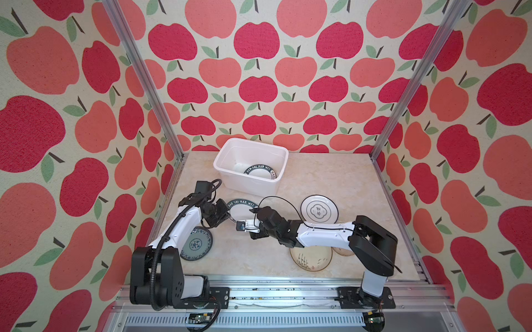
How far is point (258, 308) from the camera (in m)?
0.74
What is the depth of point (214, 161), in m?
0.96
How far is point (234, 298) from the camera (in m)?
0.77
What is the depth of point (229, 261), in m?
0.85
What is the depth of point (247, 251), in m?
0.87
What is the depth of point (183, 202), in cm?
62.2
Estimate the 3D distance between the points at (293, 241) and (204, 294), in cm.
34.8
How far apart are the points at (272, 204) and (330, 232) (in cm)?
49.5
